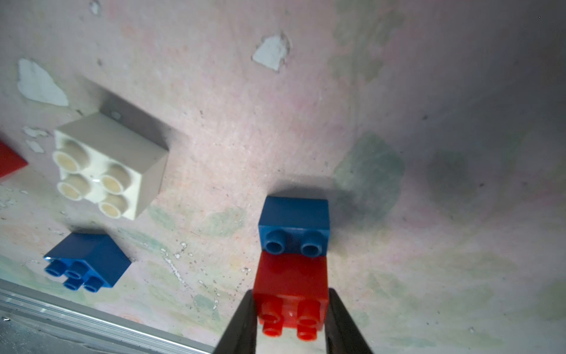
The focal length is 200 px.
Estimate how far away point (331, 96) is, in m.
0.075
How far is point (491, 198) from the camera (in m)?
0.090
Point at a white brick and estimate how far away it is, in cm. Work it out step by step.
Location: (101, 165)
Edges: (88, 201), (122, 125)
Apparent size = sqrt((122 - 88)^2 + (201 - 125)^2) = 83 px
Physical size ≈ 3.6 cm
Depth = focal length * physical size / apparent size = 200 * 3.6 / 83 = 8.7 cm
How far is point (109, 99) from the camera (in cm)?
8.6
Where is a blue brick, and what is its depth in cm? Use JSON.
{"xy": [294, 216], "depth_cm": 9.1}
